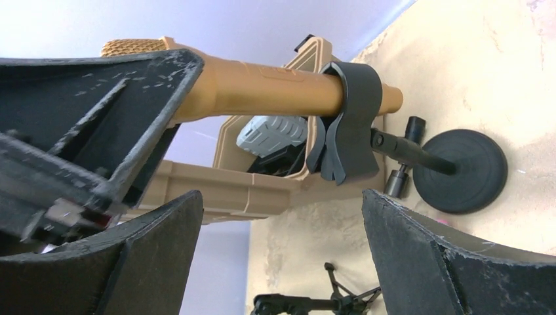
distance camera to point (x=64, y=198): 94 mm.
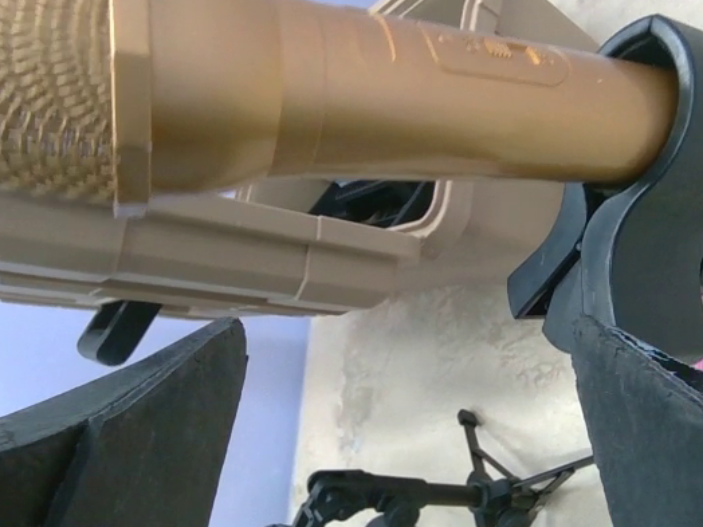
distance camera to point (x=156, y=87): 130 mm.
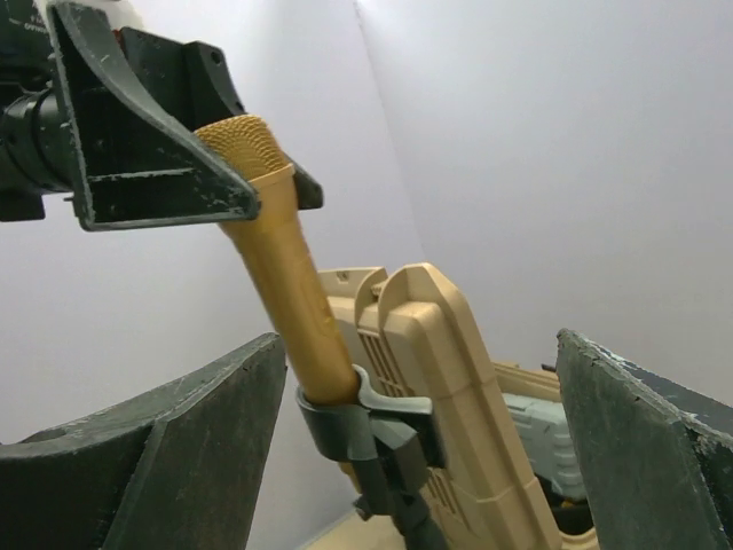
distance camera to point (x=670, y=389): 90 mm.
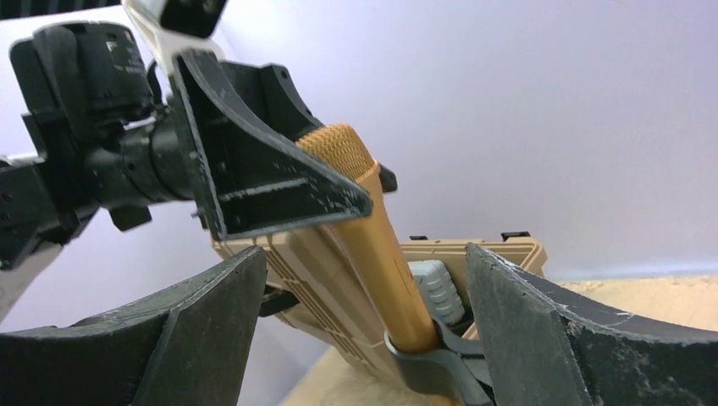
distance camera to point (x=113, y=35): 230 mm.
